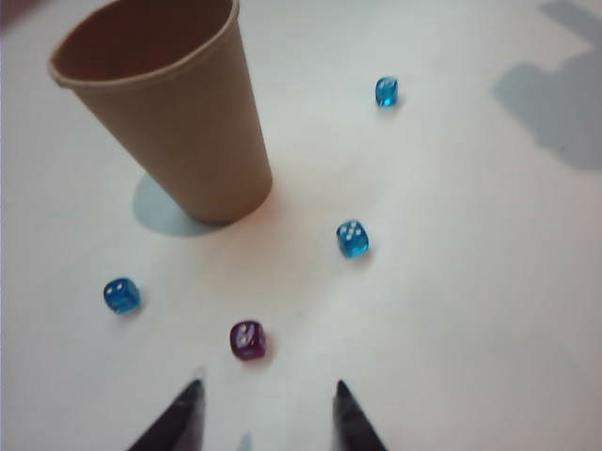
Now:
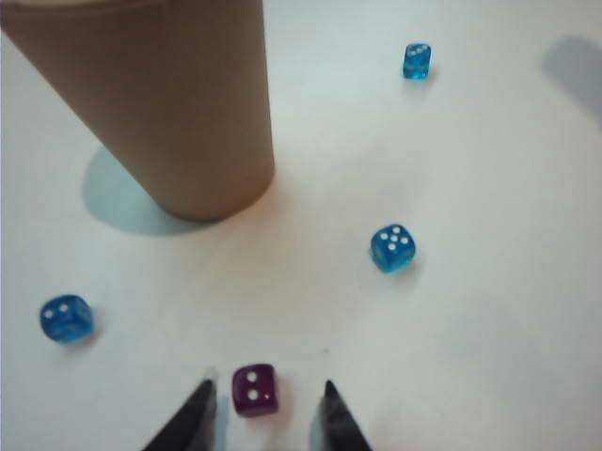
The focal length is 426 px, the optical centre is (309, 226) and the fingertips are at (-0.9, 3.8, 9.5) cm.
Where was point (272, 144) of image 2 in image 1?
[268, 162]
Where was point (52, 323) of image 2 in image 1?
[112, 297]
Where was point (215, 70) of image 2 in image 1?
[212, 116]
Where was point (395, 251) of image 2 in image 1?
[351, 241]
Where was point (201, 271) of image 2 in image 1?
[216, 260]
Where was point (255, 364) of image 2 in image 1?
[248, 320]
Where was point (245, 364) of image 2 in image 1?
[241, 320]
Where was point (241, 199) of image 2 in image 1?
[245, 206]
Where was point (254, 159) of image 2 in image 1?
[252, 174]
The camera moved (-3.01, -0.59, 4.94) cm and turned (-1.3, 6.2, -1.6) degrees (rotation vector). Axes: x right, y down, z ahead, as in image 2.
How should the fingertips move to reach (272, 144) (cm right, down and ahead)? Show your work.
Same point in image 1: (268, 162)
Lens distortion: small
Without the rotation = (268, 162) rotated by (1.3, -6.2, 1.6) degrees = (223, 149)
Disparity in x = 223 - 272 = -49 px
Pixels from centre = 223 - 309 = -86 px
Depth = (focal length * move right - pixels from centre * move ahead) / disparity = (426 * (-3.01) - (-86) * 4.94) / (-49) = (-1282.26 - (-424.84)) / (-49) = -857.42 / (-49) = 17.5 cm
Right of the camera = (x - centre x) * depth / focal length = (272 - 309) * 17.5 / 426 = -1.5 cm
Down from the camera = (y - centre y) * depth / focal length = (144 - 226) * 17.5 / 426 = -3.4 cm
From the fingertips = (right, down, depth) - fingertips = (-1.5, -3.4, 17.5) - (-0.9, 3.8, 9.5) = (-0.6, -7.2, 8.0) cm
Is that point where the fingertips would close? no
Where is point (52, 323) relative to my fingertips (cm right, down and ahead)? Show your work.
Same point in image 1: (112, 297)
Lens distortion: small
Without the rotation = (112, 297) rotated by (1.3, -6.2, 1.6) degrees = (52, 284)
Disparity in y = 284 - 323 = -39 px
Pixels from centre = 284 - 226 = 58 px
Depth = (focal length * move down - pixels from centre * move ahead) / disparity = (426 * (-0.59) - 58 * 4.94) / (-39) = (-251.34 - 286.52) / (-39) = -537.86 / (-39) = 13.8 cm
Right of the camera = (x - centre x) * depth / focal length = (52 - 309) * 13.8 / 426 = -8.3 cm
Down from the camera = (y - centre y) * depth / focal length = (323 - 226) * 13.8 / 426 = 3.1 cm
From the fingertips = (right, down, depth) - fingertips = (-8.3, 3.1, 13.8) - (-0.9, 3.8, 9.5) = (-7.4, -0.7, 4.3) cm
Is that point where the fingertips would close? no
